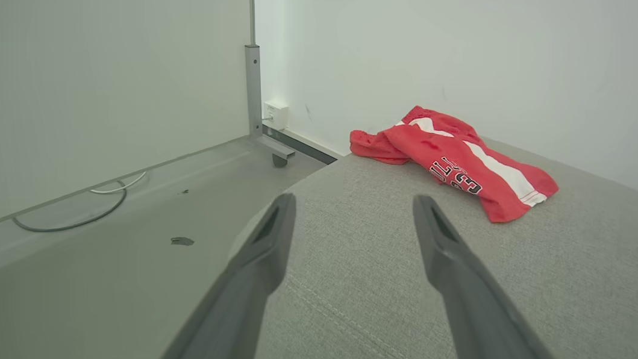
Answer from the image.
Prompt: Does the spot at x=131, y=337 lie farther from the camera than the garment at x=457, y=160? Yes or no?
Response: Yes.

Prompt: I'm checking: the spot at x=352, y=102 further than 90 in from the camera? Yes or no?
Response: No.

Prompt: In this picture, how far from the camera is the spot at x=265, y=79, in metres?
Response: Roughly 1.155 m.

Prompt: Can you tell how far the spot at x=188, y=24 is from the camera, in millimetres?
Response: Roughly 798 mm.

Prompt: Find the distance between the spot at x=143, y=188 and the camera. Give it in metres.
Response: Roughly 0.918 m.

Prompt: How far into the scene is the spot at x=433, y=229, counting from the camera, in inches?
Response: Roughly 3.2 in.

